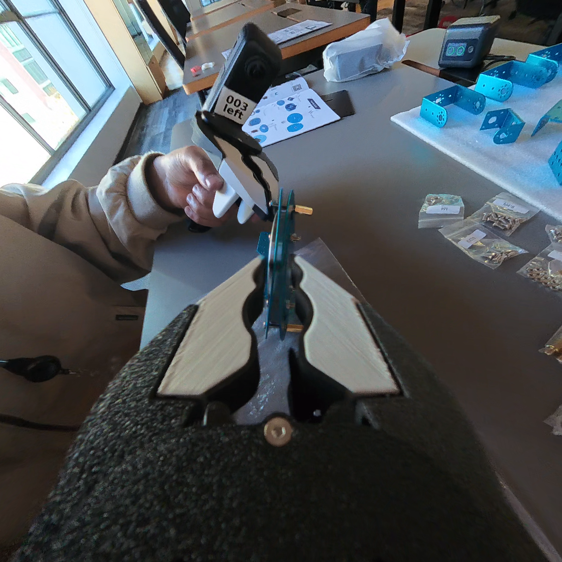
**Question:** Camera-to-pixel x=336, y=55 range?
**Answer:** 52.7 centimeters

**Question:** Which would the camera see as farther away: pixel x=20, y=135 or pixel x=357, y=439?
**Answer:** pixel x=20, y=135

**Question:** How far does the camera sit from pixel x=500, y=44?
**Answer:** 47.9 centimeters

